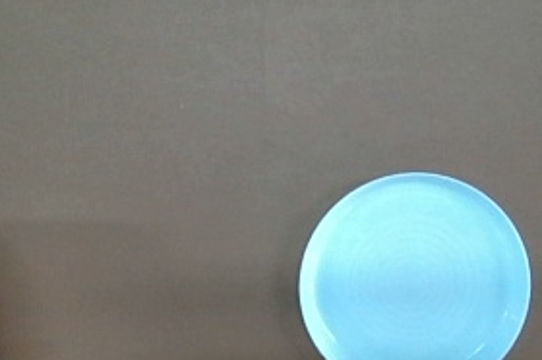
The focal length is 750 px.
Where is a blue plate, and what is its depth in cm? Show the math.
Pixel: (415, 270)
Opposite edges: (301, 285), (529, 285)
Size in the image = 529 − 301 = 228 px
Physical size ≈ 18.3 cm
Distance = focal length × physical size ÷ size in the image = 750 × 18.3 ÷ 228 = 60.2 cm
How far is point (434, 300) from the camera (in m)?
0.614
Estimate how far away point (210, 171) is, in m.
0.612
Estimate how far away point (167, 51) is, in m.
0.602
